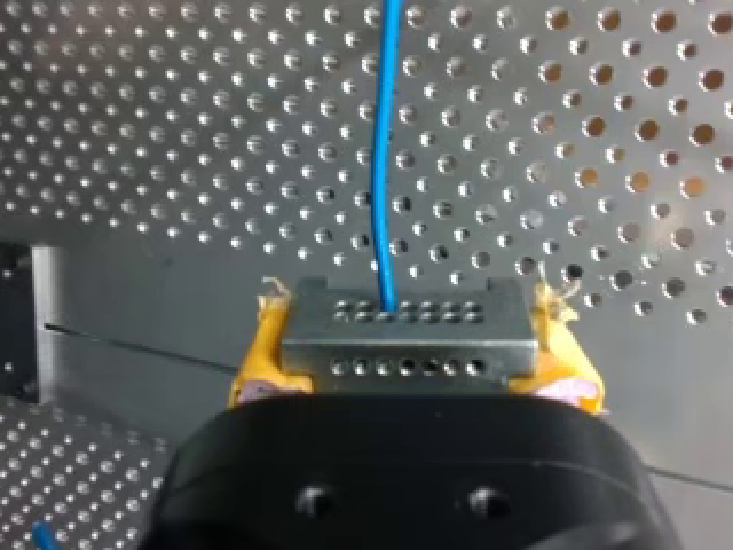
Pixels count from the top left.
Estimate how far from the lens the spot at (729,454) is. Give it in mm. around 273 mm
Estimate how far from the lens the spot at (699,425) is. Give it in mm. around 276 mm
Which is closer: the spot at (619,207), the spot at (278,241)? the spot at (619,207)
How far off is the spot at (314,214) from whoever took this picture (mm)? around 336 mm
